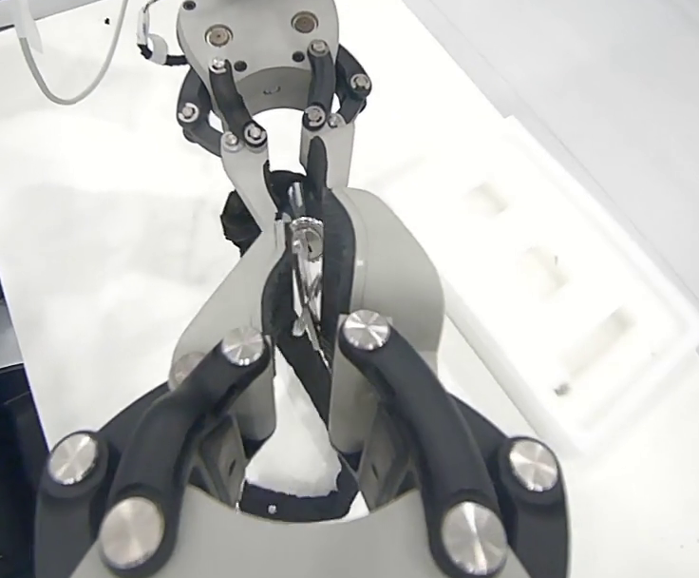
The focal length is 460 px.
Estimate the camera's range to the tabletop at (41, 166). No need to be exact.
46 cm
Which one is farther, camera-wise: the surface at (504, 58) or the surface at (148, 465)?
the surface at (504, 58)
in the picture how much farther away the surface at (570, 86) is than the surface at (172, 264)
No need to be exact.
98 cm
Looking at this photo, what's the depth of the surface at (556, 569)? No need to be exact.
7 cm
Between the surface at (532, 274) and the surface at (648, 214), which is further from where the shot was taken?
the surface at (648, 214)
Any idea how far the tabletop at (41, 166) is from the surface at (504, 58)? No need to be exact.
145 cm
